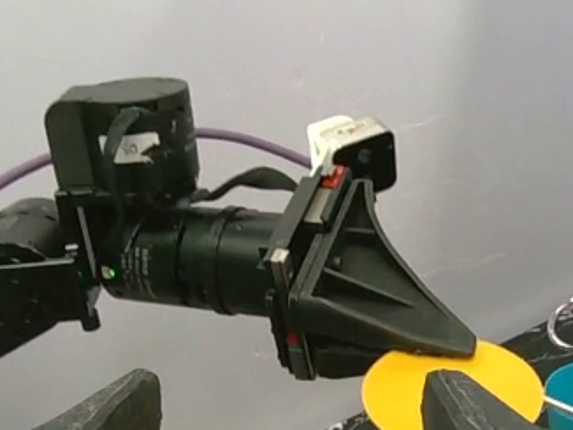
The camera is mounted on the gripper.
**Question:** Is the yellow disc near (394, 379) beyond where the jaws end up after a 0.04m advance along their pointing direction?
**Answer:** Yes.

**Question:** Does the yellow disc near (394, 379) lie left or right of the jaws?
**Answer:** Right.

